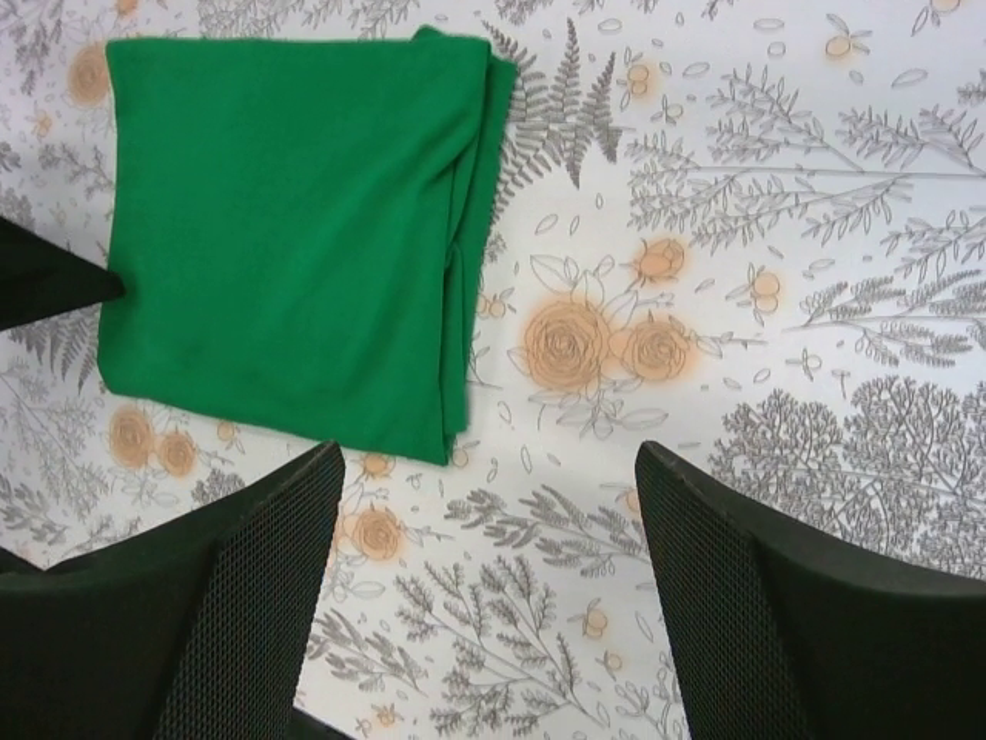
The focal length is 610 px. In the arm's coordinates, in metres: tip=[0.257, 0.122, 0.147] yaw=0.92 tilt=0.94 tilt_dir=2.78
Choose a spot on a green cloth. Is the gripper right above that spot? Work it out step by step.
Green cloth: pixel (305, 185)
Spot straight below the gripper: (601, 422)
Gap right in the image: about -0.150 m
Gap up in the image: about 0.122 m
Image right, in the arm's axes = (cos(yaw), sin(yaw)) = (cos(0.92), sin(0.92)) = (0.606, 0.796)
Image up, in the arm's axes = (-sin(yaw), cos(yaw)) = (-0.796, 0.606)
Move = gap right * image right + gap up * image up = -0.150 * (0.606, 0.796) + 0.122 * (-0.796, 0.606) = (-0.188, -0.045) m
New position = tip + move = (0.257, 0.122) + (-0.188, -0.045) = (0.069, 0.077) m
Distance to move = sqrt((-0.188)^2 + (-0.045)^2) = 0.193 m
Lined up (within 0.02 m)? 0.193 >= 0.02, so no
